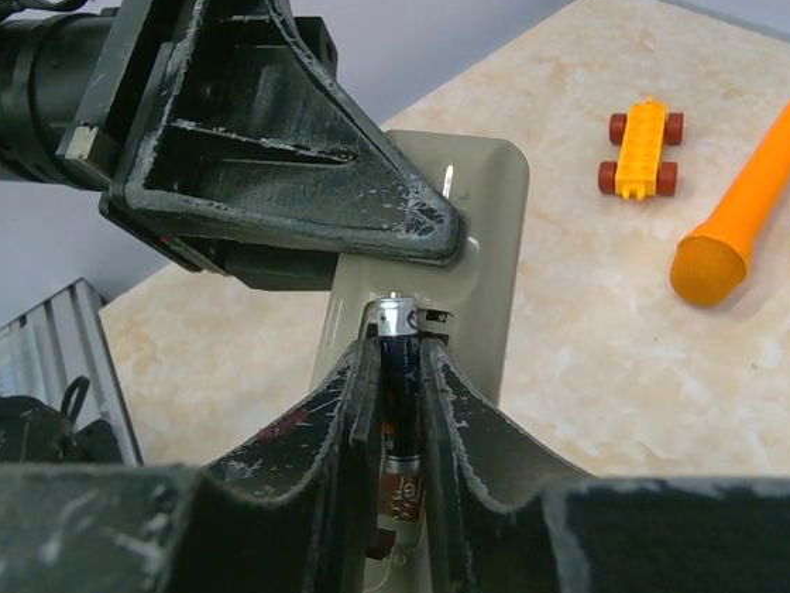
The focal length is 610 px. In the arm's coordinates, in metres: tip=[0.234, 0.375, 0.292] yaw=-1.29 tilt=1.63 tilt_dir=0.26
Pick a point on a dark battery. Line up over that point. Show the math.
Dark battery: at (398, 398)
Spot straight below the gripper: (398, 352)
Gap right in the image ~ 0.002 m
Gap up in the image ~ -0.016 m
Image right, in the arm's axes = (cos(yaw), sin(yaw)) = (cos(-1.29), sin(-1.29)) = (0.277, -0.961)
Image up, in the arm's axes = (-sin(yaw), cos(yaw)) = (0.961, 0.277)
Move = gap right * image right + gap up * image up = 0.002 * (0.277, -0.961) + (-0.016) * (0.961, 0.277) = (-0.015, -0.006) m
Target = tip + move = (0.234, 0.375) + (-0.015, -0.006) = (0.219, 0.369) m
Distance to move = sqrt((-0.015)**2 + (-0.006)**2) = 0.016 m
Lined up already (within 0.02 m)? 0.016 < 0.02, so yes
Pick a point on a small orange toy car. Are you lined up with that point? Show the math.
Small orange toy car: at (639, 153)
Spot straight below the gripper: (398, 352)
Gap right in the image ~ 0.140 m
Gap up in the image ~ 0.334 m
Image right, in the arm's axes = (cos(yaw), sin(yaw)) = (cos(-1.29), sin(-1.29)) = (0.277, -0.961)
Image up, in the arm's axes = (-sin(yaw), cos(yaw)) = (0.961, 0.277)
Move = gap right * image right + gap up * image up = 0.140 * (0.277, -0.961) + 0.334 * (0.961, 0.277) = (0.360, -0.042) m
Target = tip + move = (0.234, 0.375) + (0.360, -0.042) = (0.594, 0.333) m
Distance to move = sqrt(0.360**2 + (-0.042)**2) = 0.362 m
Lined up (within 0.02 m)? 0.362 >= 0.02, so no
